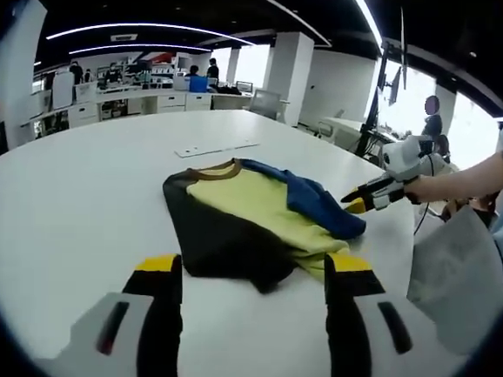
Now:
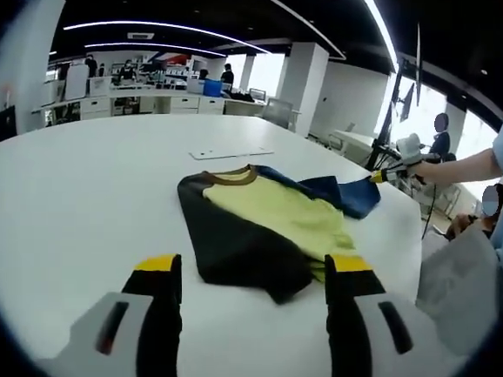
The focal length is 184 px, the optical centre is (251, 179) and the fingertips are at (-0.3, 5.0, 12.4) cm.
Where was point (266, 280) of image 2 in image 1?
[250, 271]
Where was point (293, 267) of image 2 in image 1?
[276, 257]
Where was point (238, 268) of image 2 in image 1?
[223, 261]
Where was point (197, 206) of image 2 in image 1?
[182, 203]
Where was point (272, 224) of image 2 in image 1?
[255, 216]
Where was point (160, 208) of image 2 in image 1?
[148, 208]
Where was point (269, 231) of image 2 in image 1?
[251, 223]
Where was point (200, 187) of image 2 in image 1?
[184, 184]
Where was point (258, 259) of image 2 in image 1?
[240, 251]
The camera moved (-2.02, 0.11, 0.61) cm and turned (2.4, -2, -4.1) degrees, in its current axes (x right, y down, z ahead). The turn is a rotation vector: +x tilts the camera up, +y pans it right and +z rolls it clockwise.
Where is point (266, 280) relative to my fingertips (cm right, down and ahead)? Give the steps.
In image 1: (250, 271)
Lens distortion: too large to triangulate
Estimated depth ≈ 18.5 cm
Right of the camera ≈ 1.7 cm
Down from the camera ≈ 11.4 cm
Offset = (right, down, depth) - fingertips = (1.7, 11.4, 18.5) - (-0.3, 5.0, 12.4) = (2.0, 6.4, 6.1) cm
Would closing now pinch that exact spot? no
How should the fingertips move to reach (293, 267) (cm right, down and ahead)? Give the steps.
In image 1: (276, 257)
Lens distortion: too large to triangulate
Estimated depth ≈ 18.8 cm
Right of the camera ≈ 4.8 cm
Down from the camera ≈ 10.0 cm
Offset = (right, down, depth) - fingertips = (4.8, 10.0, 18.8) - (-0.3, 5.0, 12.4) = (5.1, 5.0, 6.4) cm
Would closing now pinch that exact spot? no
